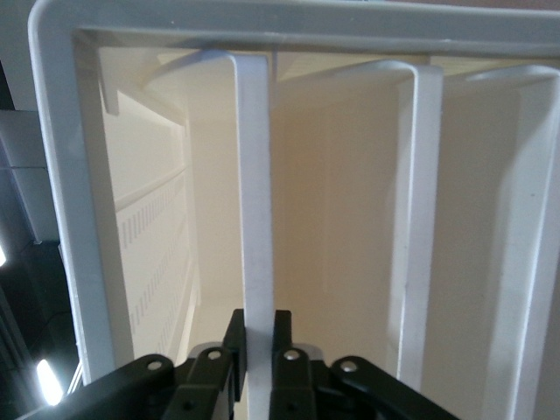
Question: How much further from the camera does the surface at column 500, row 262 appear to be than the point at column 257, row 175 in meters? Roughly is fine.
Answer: 0.06 m

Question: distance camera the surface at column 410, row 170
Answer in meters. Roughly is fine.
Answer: 0.14 m

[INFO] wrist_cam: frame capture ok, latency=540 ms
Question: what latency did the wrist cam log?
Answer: The wrist cam logged a latency of 540 ms.

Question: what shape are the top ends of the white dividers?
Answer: Curved, with rounded corners

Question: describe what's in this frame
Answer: A black two-fingered gripper is at the edge of a white panel inside a cream-coloured compartment with a grey-white frame, with bright lights in the dark background at left.

